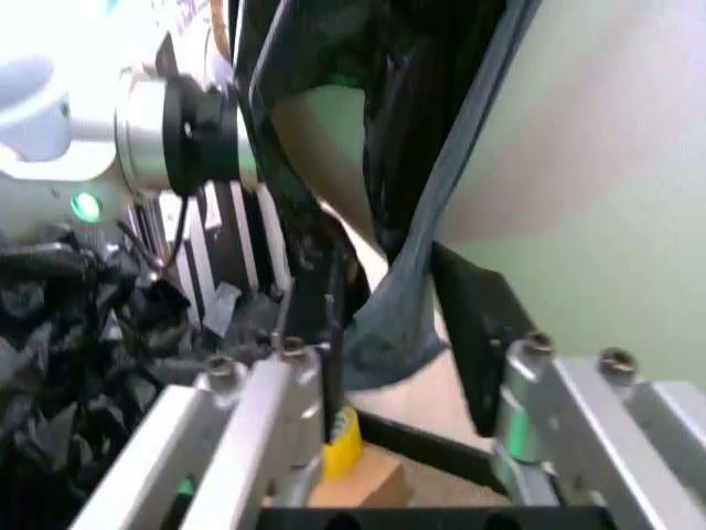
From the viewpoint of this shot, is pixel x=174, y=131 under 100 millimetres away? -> no
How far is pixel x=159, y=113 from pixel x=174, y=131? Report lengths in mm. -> about 14 millimetres
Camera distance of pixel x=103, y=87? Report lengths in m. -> about 0.245 metres
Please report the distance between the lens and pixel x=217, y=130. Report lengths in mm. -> about 268 millimetres
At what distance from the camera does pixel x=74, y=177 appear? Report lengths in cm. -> about 24.1 centimetres
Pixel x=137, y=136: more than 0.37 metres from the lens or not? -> no
